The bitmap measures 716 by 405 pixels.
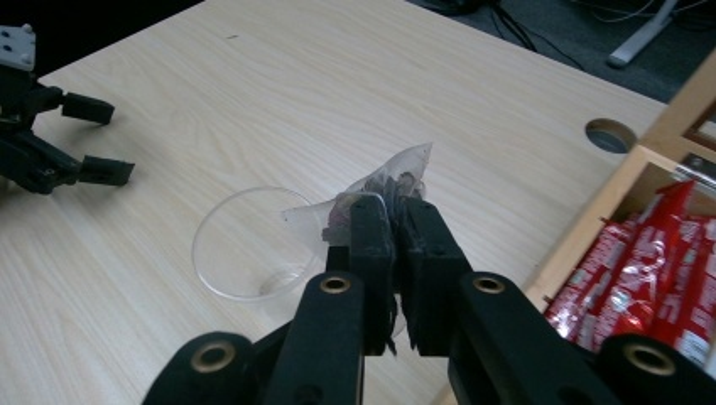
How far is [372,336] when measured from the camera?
0.080 m

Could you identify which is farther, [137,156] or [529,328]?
[137,156]

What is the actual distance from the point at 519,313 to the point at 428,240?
2.5 centimetres

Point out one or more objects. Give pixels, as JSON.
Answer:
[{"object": "clear plastic cup", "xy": [245, 245]}]

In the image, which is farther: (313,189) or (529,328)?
(313,189)

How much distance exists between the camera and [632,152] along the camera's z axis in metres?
0.254

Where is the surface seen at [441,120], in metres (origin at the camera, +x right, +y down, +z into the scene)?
(0.088, -0.085, 0.382)

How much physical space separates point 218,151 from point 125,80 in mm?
181

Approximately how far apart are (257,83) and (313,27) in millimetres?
130

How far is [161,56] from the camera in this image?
0.460 meters

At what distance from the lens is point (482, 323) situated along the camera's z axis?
0.062 meters

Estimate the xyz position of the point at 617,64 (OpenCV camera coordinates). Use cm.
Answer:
(102.4, -54.1, 143.5)

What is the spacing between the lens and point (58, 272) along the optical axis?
0.291 metres

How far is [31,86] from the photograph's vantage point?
0.994 ft

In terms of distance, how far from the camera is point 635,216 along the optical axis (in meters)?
0.235

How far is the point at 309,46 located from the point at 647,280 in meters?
0.420

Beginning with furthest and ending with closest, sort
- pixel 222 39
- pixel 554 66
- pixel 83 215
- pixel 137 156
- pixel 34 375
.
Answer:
pixel 222 39, pixel 554 66, pixel 137 156, pixel 83 215, pixel 34 375

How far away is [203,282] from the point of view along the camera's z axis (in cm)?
28.3
